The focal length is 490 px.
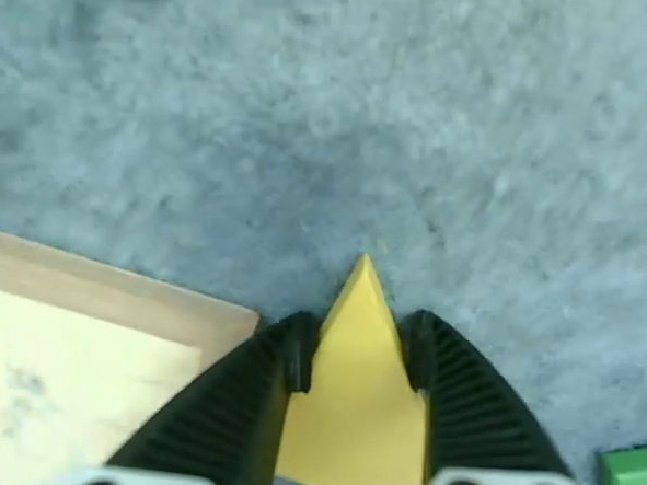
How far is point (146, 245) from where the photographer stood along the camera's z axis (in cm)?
11.5

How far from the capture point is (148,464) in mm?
80

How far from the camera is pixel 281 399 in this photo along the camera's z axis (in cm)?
10.5

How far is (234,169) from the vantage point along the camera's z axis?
10.6cm

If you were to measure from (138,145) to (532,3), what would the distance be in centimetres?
8.2

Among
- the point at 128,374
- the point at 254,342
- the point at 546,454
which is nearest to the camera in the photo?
the point at 546,454

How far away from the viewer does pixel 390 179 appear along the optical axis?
0.105m

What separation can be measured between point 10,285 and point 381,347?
87 mm

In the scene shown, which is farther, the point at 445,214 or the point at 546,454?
the point at 445,214

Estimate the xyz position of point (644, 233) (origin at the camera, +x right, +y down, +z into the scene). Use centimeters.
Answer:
(7.0, -0.2, 10.6)

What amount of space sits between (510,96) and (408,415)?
75mm

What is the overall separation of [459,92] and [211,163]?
2.08 inches

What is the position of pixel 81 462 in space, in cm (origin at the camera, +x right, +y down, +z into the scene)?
(-6.8, 6.2, 14.4)

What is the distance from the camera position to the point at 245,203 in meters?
0.109

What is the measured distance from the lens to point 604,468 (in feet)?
0.438

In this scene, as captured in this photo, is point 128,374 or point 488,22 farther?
point 128,374

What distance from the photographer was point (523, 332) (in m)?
0.119

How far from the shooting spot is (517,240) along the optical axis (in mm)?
109

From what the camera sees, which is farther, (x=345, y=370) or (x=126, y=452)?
(x=345, y=370)

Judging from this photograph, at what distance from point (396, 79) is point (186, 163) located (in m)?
0.047

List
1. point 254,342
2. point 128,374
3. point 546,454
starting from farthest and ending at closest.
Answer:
point 128,374, point 254,342, point 546,454

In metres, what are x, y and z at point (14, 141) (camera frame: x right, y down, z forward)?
(-0.065, -0.021, 0.106)
